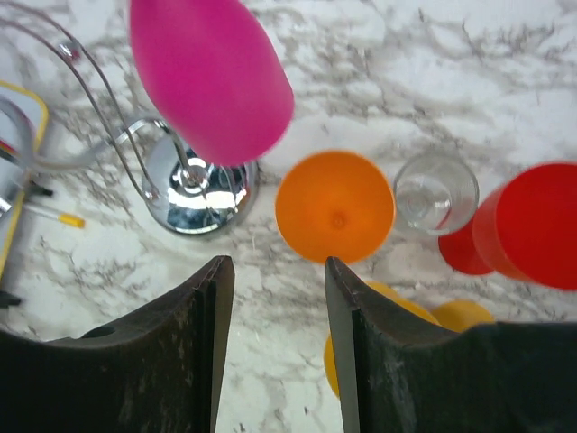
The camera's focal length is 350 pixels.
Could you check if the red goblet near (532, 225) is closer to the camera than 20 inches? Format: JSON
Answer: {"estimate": true}
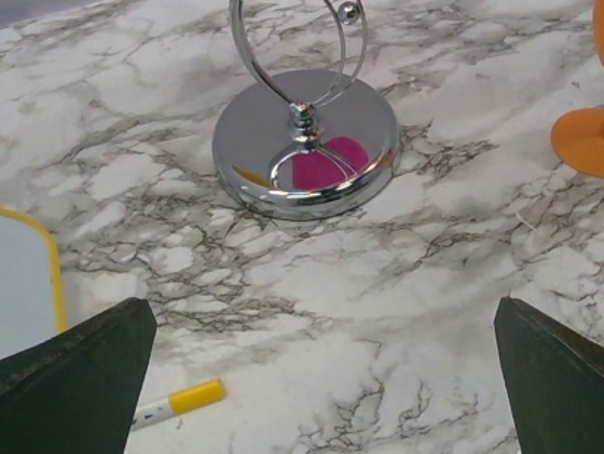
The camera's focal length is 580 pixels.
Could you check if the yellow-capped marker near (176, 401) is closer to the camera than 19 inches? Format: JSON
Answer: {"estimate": true}
